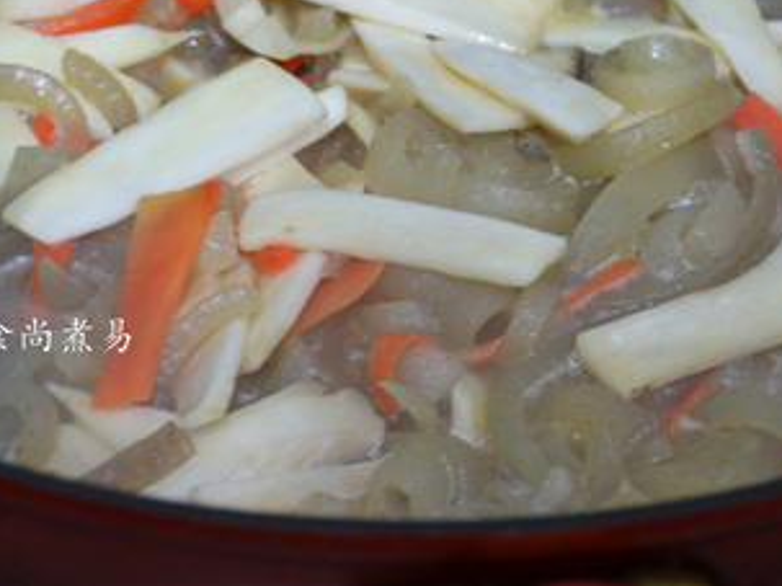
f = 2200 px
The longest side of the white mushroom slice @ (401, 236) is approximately fifty-six millimetres.
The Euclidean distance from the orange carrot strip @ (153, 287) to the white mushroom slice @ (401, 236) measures forty-four millimetres.
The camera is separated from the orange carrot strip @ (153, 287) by three hundred eighty millimetres.
